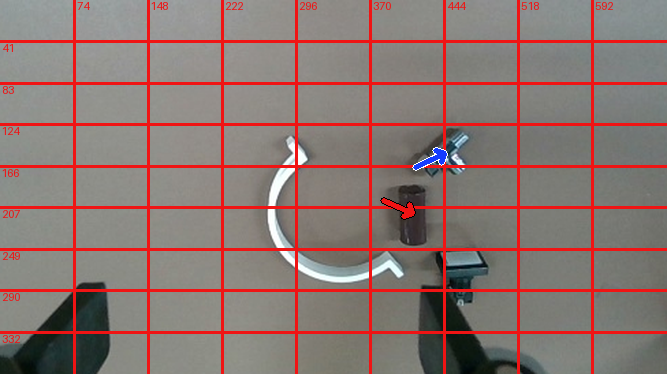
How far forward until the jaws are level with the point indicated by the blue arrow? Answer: 40.3 cm along the approach axis.
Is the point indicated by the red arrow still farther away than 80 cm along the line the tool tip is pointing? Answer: no
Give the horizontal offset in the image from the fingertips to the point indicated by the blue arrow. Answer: Probably 16.8 cm right.
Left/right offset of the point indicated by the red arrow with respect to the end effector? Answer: Maybe 13.4 cm right.
